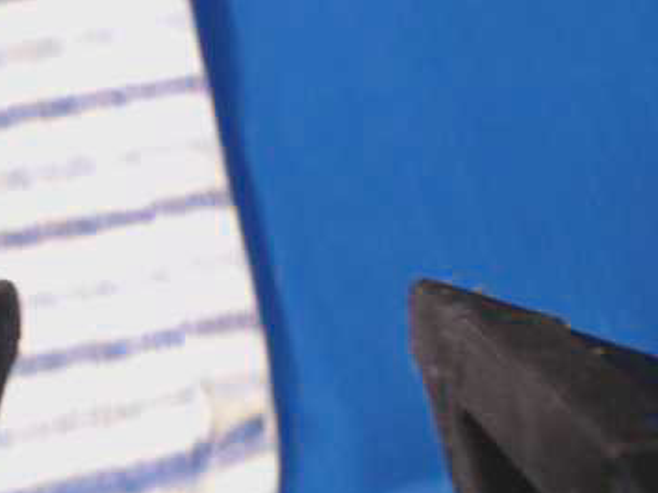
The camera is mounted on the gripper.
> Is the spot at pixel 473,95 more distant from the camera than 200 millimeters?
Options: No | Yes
Yes
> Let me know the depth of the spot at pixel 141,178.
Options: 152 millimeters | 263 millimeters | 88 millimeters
263 millimeters
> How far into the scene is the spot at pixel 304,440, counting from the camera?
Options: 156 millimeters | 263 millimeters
263 millimeters
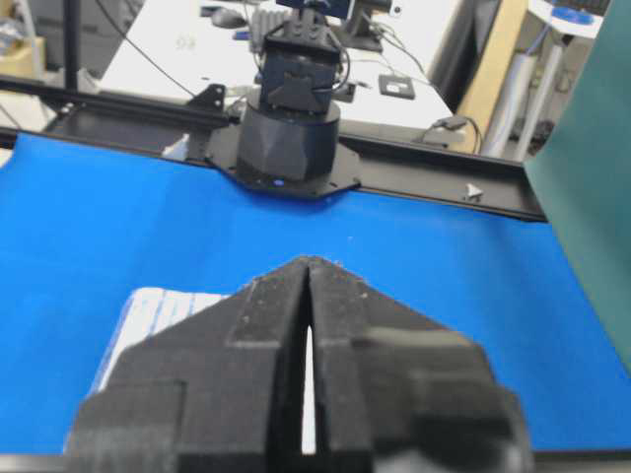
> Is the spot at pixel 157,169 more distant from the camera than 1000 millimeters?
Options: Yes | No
No
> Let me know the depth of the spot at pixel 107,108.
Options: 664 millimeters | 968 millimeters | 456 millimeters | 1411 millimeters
968 millimeters
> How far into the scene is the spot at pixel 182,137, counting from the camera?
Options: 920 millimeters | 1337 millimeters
920 millimeters
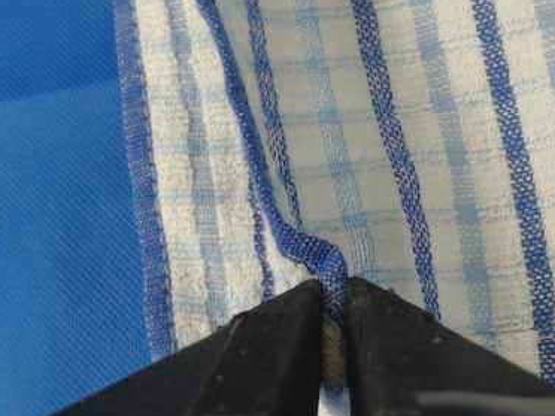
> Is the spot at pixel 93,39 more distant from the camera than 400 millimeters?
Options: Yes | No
No
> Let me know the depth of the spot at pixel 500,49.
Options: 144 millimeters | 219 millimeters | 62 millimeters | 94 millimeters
219 millimeters
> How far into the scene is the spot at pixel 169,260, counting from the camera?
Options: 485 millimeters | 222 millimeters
222 millimeters
